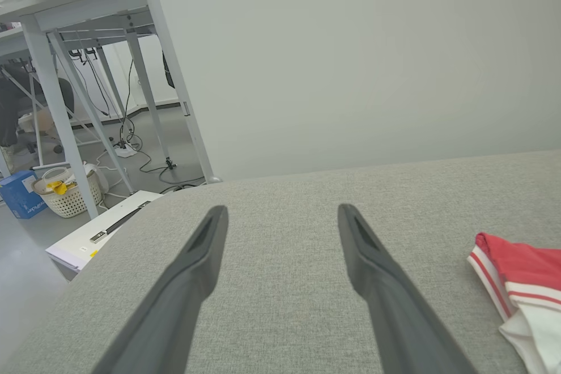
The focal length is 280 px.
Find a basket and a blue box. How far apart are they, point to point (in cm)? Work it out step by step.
Basket: pixel (67, 204), depth ≈ 116.8 cm
Blue box: pixel (24, 202), depth ≈ 128.4 cm
Gap across the image ≈ 30.3 cm
Depth gap = 128.4 - 116.8 = 11.6 cm
Straight-line distance = √(gap across the image² + depth gap²) = √(30.3² + 11.6²) = 32.4 cm
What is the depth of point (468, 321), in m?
0.189
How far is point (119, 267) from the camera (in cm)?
32.3
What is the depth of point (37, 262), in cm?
109.2
